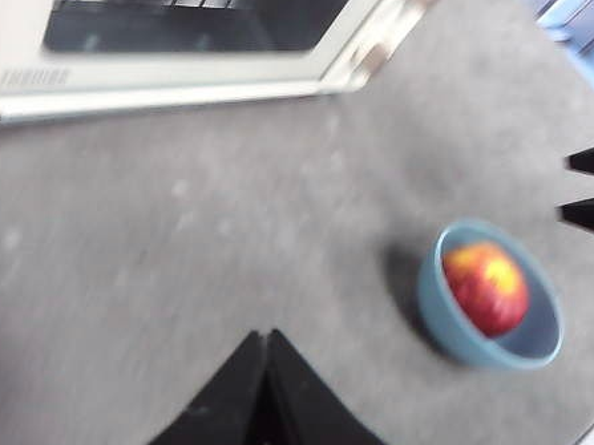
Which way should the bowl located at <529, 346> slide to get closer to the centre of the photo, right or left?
left

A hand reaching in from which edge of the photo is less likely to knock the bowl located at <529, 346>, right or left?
left

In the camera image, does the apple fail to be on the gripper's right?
no

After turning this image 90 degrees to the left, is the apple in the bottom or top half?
top

